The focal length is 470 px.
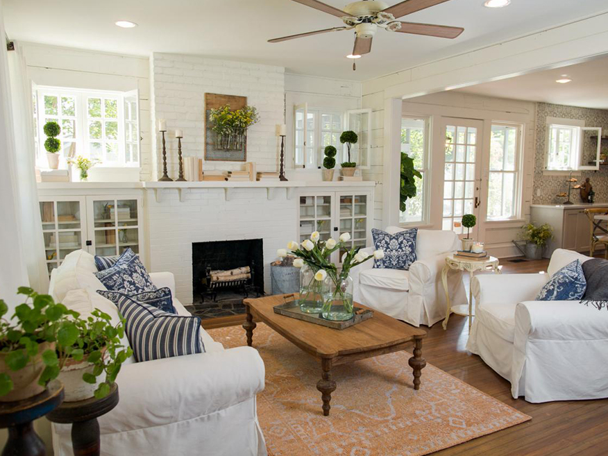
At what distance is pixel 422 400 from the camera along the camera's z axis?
9.51 feet

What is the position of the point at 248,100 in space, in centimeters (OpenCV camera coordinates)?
(-65, -149, 549)

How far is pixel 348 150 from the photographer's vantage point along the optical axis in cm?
640

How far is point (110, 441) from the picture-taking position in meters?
1.89

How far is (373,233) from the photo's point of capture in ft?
16.1

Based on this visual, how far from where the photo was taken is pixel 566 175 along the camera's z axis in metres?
8.43

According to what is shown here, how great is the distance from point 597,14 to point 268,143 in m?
3.51

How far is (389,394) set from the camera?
298 centimetres

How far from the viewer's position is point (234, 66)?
17.7 ft

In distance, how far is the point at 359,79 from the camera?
627cm

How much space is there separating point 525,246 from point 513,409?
5.83 metres

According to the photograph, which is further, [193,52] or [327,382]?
[193,52]

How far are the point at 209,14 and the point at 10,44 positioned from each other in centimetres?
168

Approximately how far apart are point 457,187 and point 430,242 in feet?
9.90

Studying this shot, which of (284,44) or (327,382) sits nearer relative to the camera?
(327,382)

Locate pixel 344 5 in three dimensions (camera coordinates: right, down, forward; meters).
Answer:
(0.31, -1.68, 3.53)

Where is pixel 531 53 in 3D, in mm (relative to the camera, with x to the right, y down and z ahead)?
(2008, -1545, 4082)

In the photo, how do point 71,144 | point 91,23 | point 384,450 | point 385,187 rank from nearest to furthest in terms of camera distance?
point 384,450
point 91,23
point 71,144
point 385,187

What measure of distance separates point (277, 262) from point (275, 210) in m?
0.62

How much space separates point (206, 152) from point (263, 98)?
952mm

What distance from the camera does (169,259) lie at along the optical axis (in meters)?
5.12

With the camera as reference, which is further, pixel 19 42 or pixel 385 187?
pixel 385 187

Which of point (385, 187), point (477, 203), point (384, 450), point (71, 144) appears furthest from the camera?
point (477, 203)
